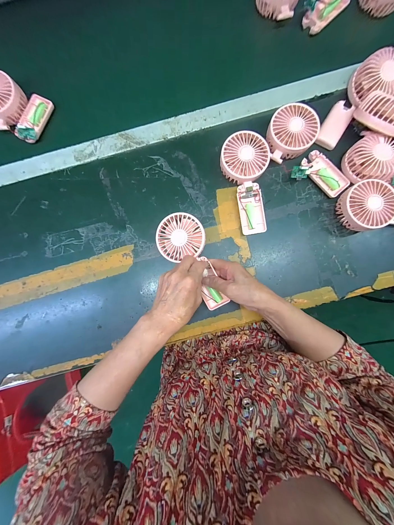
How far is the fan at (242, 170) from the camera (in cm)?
35.9
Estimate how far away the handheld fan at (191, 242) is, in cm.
33.8
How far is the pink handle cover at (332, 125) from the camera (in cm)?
36.8
